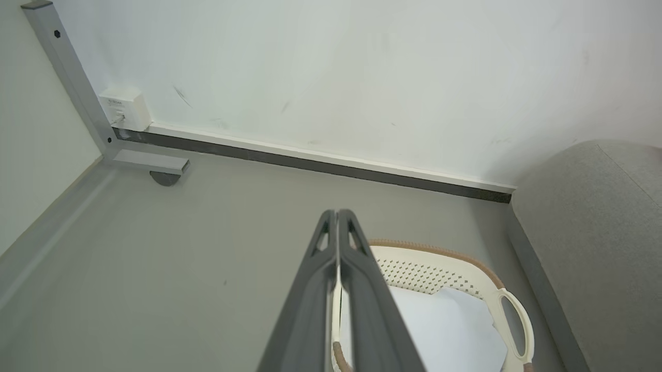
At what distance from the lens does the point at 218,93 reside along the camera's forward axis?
2.029ft

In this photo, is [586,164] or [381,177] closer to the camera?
[586,164]

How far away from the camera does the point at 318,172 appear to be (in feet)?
2.520

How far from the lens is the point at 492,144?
2.209 ft

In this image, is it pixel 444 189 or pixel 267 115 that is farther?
pixel 444 189

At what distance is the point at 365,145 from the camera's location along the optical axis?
0.702m

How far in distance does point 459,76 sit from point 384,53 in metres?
0.177

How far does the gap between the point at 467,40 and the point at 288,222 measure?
1.830 ft

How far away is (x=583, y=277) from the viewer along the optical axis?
1.447ft

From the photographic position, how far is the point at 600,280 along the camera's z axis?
410 mm

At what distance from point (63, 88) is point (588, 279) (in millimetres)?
1026

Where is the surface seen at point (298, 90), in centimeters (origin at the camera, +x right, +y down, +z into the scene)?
(-7.8, -25.6, 60.2)

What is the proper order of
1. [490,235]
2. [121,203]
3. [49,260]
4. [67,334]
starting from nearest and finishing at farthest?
[67,334] < [49,260] < [121,203] < [490,235]

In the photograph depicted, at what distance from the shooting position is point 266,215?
634 mm

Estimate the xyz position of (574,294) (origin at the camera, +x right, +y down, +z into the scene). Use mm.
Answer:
(456, 181, 451)

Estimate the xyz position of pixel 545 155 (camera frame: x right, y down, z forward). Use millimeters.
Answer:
(595, -118, 682)

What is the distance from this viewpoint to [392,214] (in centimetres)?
70.6

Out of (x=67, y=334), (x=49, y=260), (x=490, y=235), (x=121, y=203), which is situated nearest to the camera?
(x=67, y=334)

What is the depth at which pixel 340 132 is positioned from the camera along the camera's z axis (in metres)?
0.677

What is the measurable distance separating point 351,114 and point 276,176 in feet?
0.903

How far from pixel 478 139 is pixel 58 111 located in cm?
92.8

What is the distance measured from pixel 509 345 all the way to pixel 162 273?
0.635 metres

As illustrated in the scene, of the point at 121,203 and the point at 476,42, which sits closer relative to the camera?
the point at 476,42
